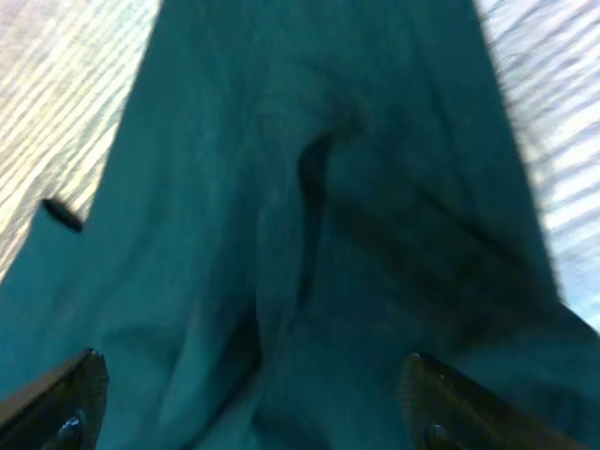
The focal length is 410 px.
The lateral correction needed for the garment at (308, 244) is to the right.
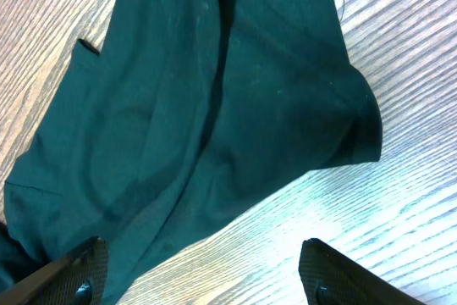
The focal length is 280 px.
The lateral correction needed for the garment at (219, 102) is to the right.
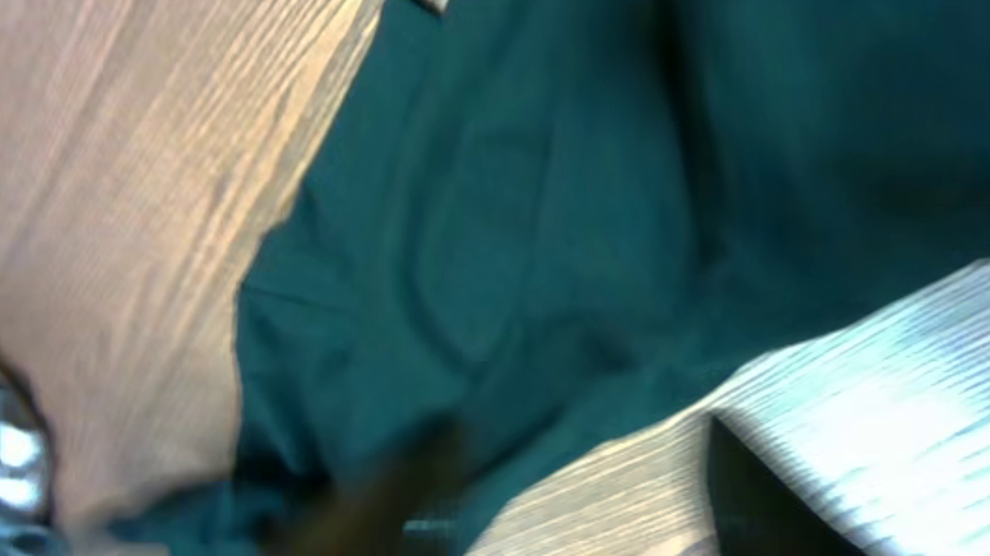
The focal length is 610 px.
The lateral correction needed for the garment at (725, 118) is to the right.
